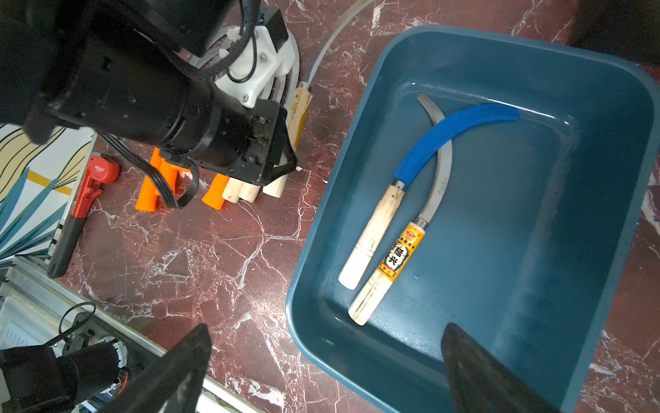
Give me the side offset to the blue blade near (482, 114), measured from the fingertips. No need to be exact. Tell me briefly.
Something like 19 cm right.
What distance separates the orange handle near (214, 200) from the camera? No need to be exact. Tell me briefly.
35 cm, roughly.
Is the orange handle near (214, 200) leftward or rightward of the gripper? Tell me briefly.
Left, judging by the image.
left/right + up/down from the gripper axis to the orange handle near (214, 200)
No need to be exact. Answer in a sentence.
You'd move 17 cm left and 6 cm down.
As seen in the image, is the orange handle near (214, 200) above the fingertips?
Yes.
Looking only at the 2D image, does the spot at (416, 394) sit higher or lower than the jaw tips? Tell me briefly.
In the 2D image, the spot at (416, 394) appears lower than the jaw tips.
